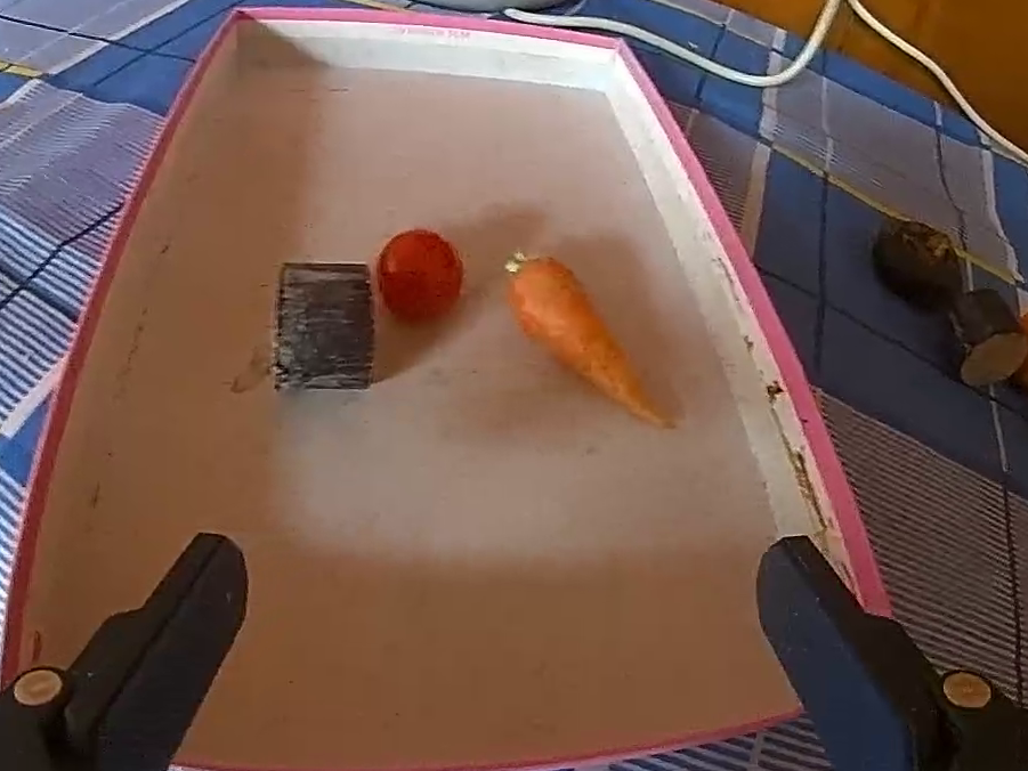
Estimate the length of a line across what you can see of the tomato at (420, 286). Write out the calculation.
Actual size ≈ 2.6 cm
Opposite edges: (420, 228), (420, 319)
Size in pixels = 319 − 228 = 91 px
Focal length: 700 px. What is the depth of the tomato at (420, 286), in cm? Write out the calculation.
Distance from the camera = focal length × actual size / size in pixels = 700 × 2.6 / 91 = 20.0 cm
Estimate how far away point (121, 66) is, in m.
0.30
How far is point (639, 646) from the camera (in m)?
0.15
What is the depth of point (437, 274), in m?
0.20
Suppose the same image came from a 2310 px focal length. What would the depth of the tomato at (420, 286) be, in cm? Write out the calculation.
Distance from the camera = focal length × actual size / size in pixels = 2310 × 2.6 / 91 = 66.0 cm
